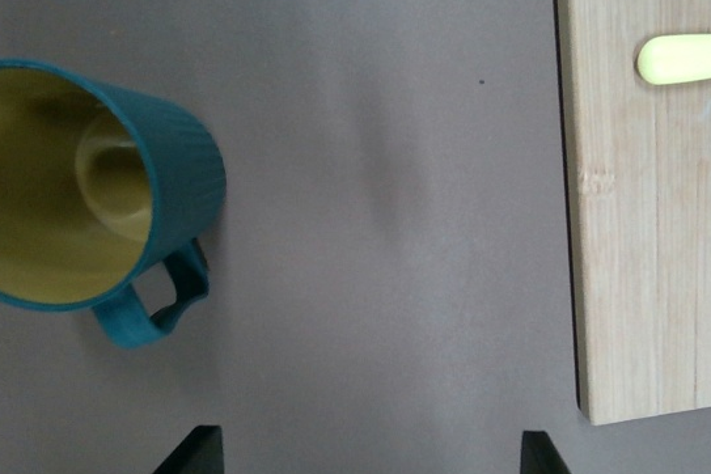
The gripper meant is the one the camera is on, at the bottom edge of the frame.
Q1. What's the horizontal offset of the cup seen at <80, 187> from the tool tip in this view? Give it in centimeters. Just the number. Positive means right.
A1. -15.1

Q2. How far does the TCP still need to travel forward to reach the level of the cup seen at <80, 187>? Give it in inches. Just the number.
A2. 3.7

